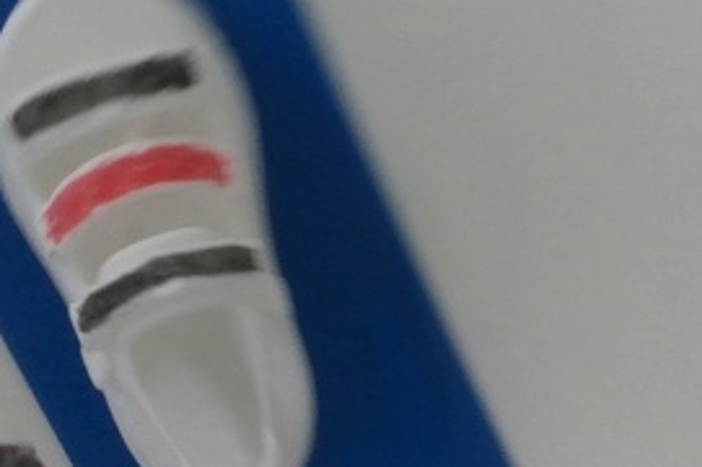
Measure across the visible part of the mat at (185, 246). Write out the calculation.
Actual span ≈ 9.2 cm
Edge pixels: (2, 332), (366, 162)
Apparent span = √((366 - 2)² + (332 - 162)²) = 402 px
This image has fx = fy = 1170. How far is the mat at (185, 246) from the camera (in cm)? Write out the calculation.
Distance = focal length · actual span / apparent span = 1170 · 9.2 / 402 = 26.8 cm
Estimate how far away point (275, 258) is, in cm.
27.3
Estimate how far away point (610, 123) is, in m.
0.284
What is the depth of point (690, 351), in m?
0.293
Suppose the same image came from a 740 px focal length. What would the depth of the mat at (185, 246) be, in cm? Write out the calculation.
Distance = focal length · actual span / apparent span = 740 · 9.2 / 402 = 16.9 cm
